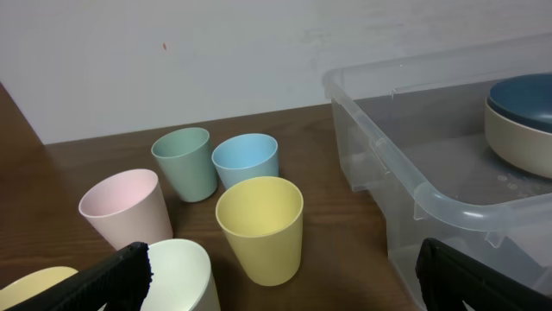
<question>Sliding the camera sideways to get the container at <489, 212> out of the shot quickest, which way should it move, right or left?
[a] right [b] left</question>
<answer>b</answer>
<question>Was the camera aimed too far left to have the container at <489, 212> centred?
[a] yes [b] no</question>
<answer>a</answer>
